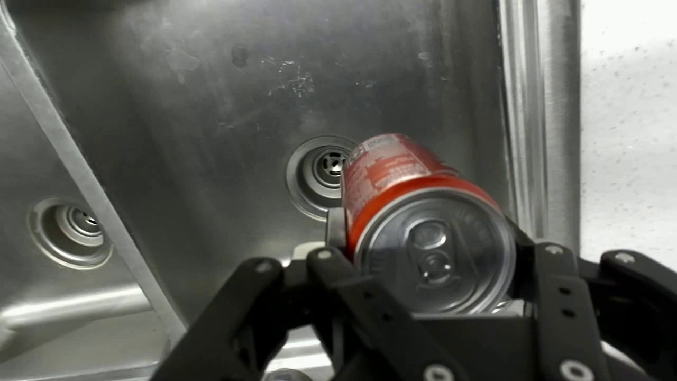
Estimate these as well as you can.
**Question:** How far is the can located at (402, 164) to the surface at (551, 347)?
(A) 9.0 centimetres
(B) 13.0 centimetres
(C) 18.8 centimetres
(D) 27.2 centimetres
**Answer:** A

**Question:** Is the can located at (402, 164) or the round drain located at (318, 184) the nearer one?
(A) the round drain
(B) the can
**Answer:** B

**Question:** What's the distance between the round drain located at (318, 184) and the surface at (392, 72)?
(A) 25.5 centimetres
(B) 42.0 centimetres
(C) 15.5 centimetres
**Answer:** C

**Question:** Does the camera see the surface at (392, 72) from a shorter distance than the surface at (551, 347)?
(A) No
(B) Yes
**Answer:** A

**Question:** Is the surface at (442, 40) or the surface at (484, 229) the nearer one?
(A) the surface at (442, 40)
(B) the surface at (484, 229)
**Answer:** B

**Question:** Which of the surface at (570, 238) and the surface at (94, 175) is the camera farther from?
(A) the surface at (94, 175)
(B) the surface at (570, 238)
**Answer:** B

